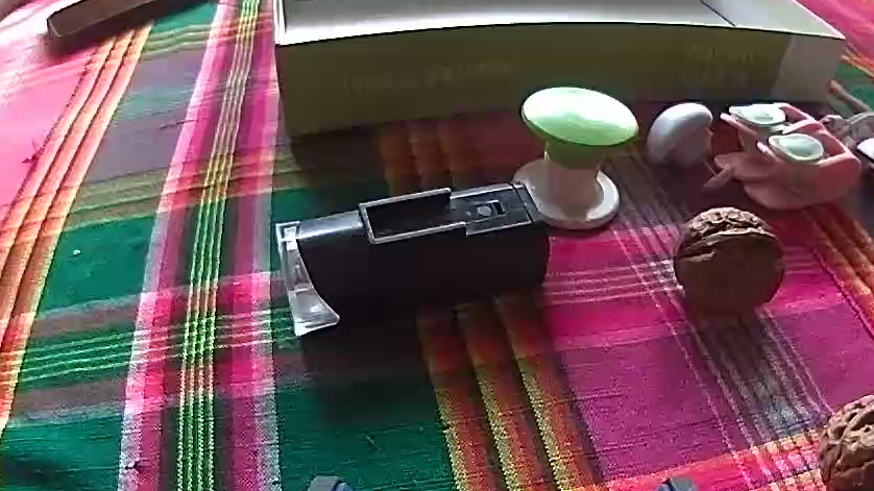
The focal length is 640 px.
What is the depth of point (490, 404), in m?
0.144
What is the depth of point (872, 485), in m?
0.124
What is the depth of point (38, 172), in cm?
19.7
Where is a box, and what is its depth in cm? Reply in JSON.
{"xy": [504, 40], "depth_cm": 20.2}
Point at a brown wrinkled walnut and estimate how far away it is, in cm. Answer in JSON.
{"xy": [730, 266], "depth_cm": 15.5}
